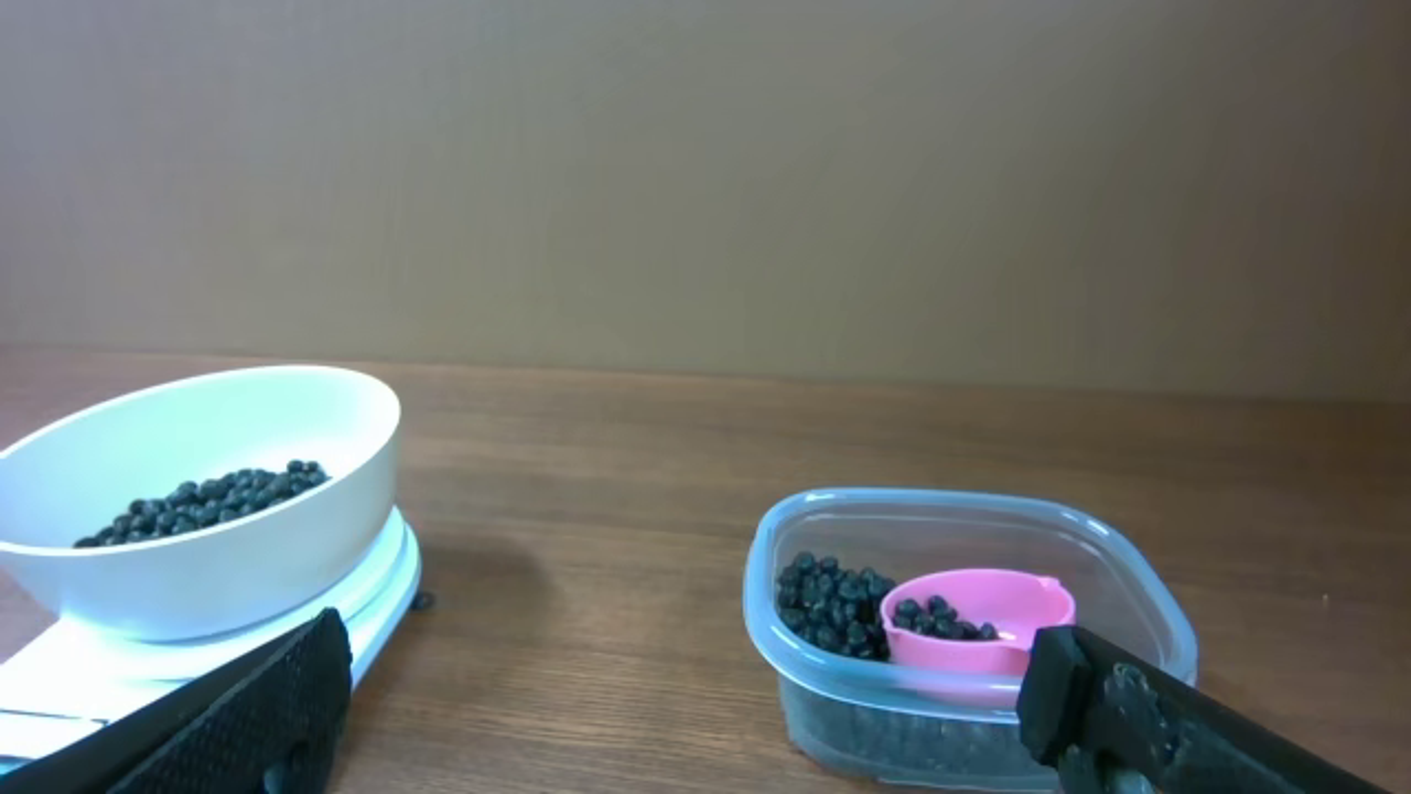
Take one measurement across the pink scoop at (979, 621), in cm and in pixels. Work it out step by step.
Real size ≈ 7.8 cm
Edges: (882, 621), (1072, 621)
Size in the image = 1072 − 882 = 190 px
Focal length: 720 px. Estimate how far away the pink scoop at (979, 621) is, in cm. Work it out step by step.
Depth = focal length × real size / size in the image = 720 × 7.8 / 190 = 29.6 cm
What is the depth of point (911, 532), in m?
0.331
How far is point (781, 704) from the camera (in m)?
0.314
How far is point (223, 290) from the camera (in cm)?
66.3
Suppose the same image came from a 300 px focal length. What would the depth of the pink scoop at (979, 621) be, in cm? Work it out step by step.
Depth = focal length × real size / size in the image = 300 × 7.8 / 190 = 12.3 cm
